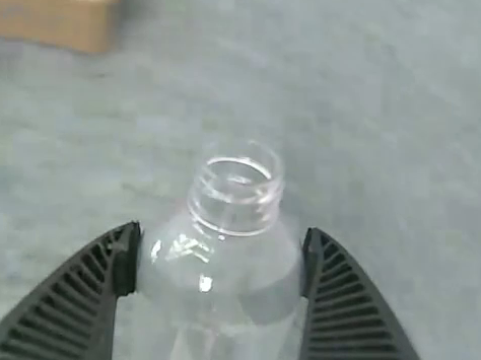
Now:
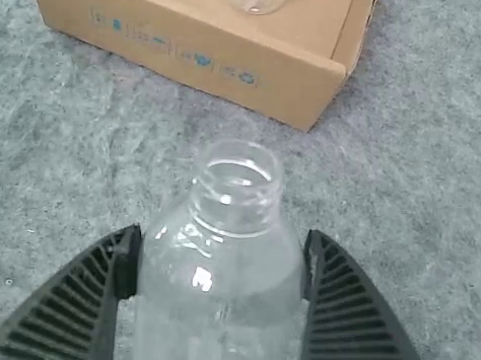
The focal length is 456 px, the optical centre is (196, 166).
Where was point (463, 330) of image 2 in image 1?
hidden
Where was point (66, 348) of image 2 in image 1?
on the gripper
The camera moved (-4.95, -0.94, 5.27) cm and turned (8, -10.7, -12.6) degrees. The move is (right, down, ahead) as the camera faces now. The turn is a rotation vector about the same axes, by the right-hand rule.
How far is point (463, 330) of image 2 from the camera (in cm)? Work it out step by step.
Same point in image 1: hidden, so can't triangulate
Depth by eye ≈ 20.4 cm
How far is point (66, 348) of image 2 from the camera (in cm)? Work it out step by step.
Same point in image 1: it moves with the camera, so can't triangulate
Depth by eye ≈ 8.7 cm
